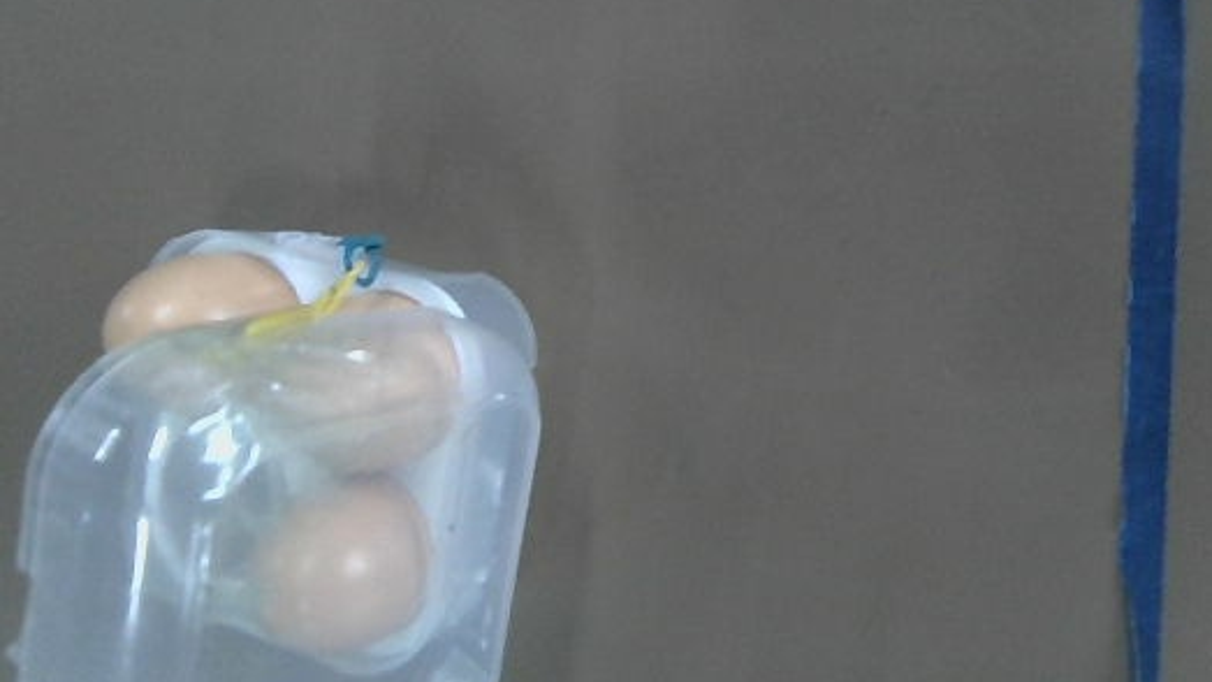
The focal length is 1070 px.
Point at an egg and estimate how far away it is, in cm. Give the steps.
Pixel: (198, 288)
Endpoints: (107, 312), (276, 271)
Size in the image = sqrt((276 - 107)^2 + (312 - 271)^2) = 174 px
True size ≈ 4.1 cm
Depth = focal length * true size / size in the image = 1070 * 4.1 / 174 = 25.2 cm
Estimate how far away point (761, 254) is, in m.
0.269
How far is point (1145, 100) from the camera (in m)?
0.240
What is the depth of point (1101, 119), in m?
0.243
